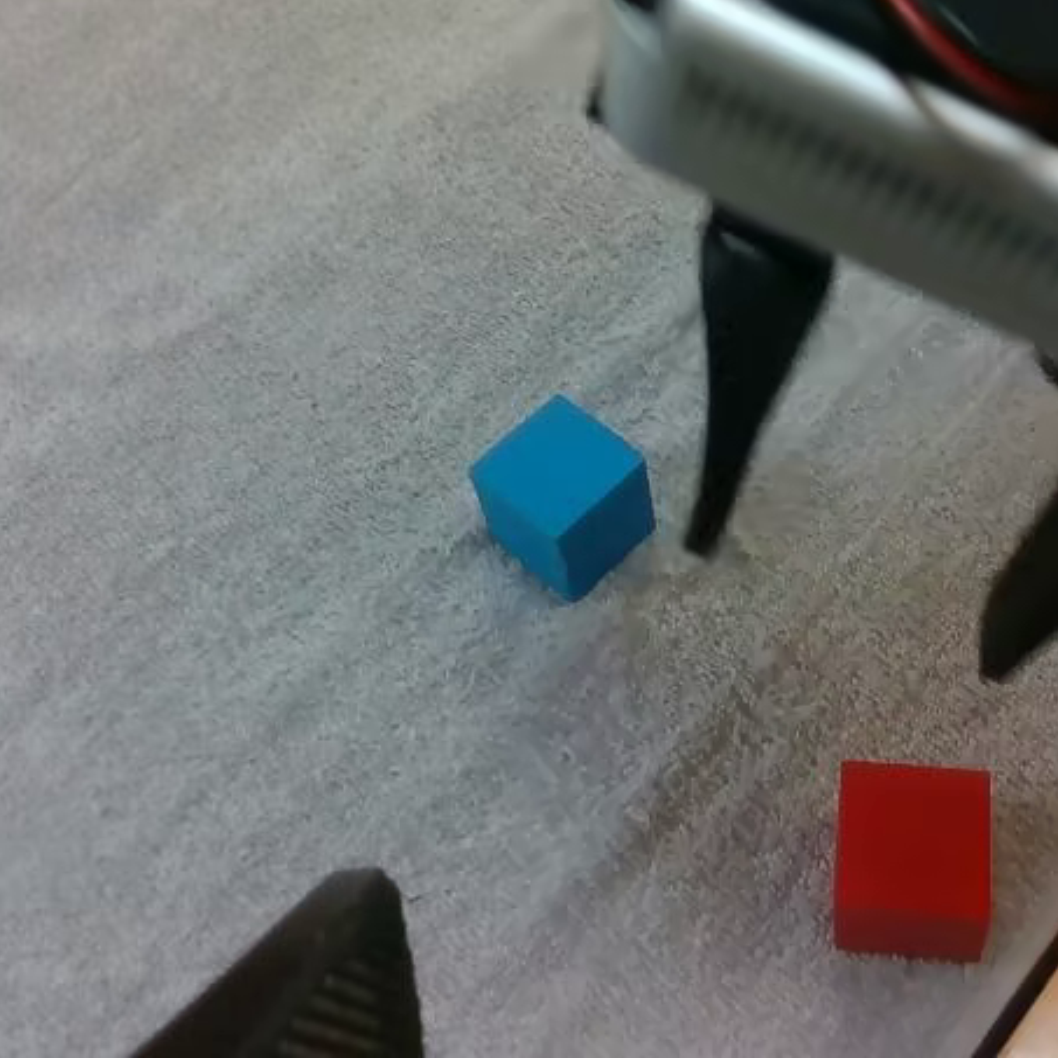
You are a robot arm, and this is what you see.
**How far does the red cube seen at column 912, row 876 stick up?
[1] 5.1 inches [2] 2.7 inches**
[2] 2.7 inches

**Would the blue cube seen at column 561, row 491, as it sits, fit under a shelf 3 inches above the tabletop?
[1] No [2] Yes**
[2] Yes

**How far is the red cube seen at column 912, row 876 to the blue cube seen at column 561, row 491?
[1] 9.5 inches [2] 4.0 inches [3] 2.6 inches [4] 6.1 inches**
[4] 6.1 inches

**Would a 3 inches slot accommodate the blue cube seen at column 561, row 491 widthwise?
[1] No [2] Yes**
[2] Yes

